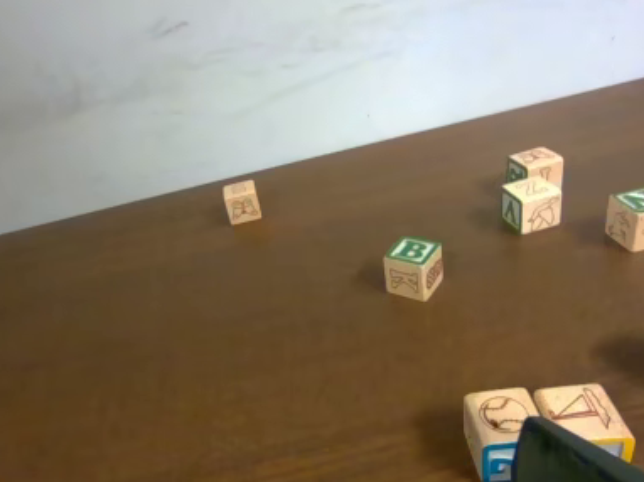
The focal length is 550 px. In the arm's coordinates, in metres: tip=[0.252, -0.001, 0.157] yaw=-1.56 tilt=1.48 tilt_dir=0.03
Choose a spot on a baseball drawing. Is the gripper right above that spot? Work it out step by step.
Baseball drawing: pixel (504, 413)
Going straight down, the gripper lands: below the image
Gap right in the image ≈ 0.089 m
Gap up in the image ≈ 0.114 m
Image right, in the arm's axes = (cos(yaw), sin(yaw)) = (cos(-1.56), sin(-1.56)) = (0.011, -1.000)
Image up, in the arm's axes = (-sin(yaw), cos(yaw)) = (1.000, 0.011)
Move = gap right × image right + gap up × image up = 0.089 × (0.011, -1.000) + 0.114 × (1.000, 0.011) = (0.115, -0.088) m
New position = tip + move = (0.252, -0.001) + (0.115, -0.088) = (0.367, -0.089) m
Distance to move = √(0.115² + (-0.088)²) = 0.145 m
Lined up (within 0.02 m)? 0.145 ≥ 0.02, so no
